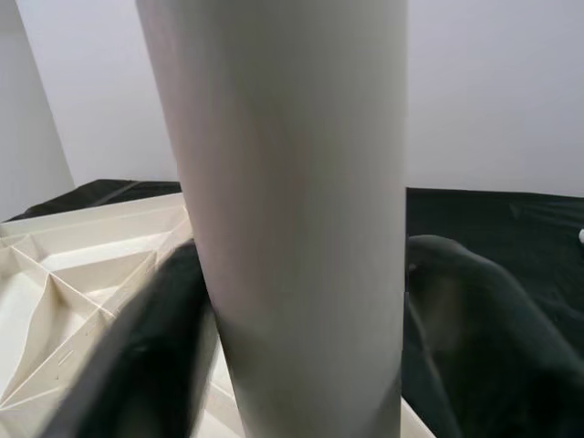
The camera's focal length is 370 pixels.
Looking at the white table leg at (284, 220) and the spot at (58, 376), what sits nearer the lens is the white table leg at (284, 220).
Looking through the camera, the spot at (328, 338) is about 62 mm away.
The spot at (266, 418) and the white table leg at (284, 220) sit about 43 mm from each other.
